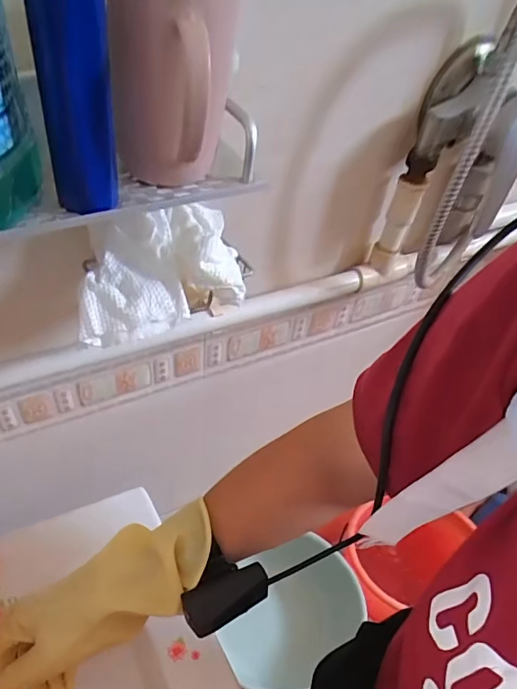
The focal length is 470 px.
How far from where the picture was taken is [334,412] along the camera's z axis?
0.391m

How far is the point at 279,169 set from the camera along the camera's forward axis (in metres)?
0.578

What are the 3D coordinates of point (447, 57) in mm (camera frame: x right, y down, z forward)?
(175, -258, 625)

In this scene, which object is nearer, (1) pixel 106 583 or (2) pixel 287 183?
(1) pixel 106 583

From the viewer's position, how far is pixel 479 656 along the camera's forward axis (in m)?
0.187

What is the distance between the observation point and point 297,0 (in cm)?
50.0

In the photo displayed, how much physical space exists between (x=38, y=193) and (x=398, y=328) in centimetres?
61.4

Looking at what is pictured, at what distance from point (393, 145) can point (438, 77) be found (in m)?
0.068

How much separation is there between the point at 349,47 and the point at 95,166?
0.313 m

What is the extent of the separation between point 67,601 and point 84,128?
31.9cm

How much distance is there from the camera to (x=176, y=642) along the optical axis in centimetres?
38.0

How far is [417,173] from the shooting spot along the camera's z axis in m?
0.630

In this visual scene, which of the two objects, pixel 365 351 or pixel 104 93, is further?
pixel 365 351

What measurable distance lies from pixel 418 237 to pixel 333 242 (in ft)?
0.377

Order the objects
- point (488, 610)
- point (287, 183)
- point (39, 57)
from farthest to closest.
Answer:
point (287, 183) → point (39, 57) → point (488, 610)

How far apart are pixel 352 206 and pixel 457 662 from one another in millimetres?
548

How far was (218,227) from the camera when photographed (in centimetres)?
49.0

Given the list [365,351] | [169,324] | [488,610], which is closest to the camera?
[488,610]

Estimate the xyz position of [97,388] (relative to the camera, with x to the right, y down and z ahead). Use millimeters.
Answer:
(-203, 60, 578)

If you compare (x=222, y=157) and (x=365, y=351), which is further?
(x=365, y=351)

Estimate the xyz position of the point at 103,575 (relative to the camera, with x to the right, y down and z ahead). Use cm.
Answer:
(-12.0, 17.7, 32.0)

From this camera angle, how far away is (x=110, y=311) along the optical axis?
0.411 m

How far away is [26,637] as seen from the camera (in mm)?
302
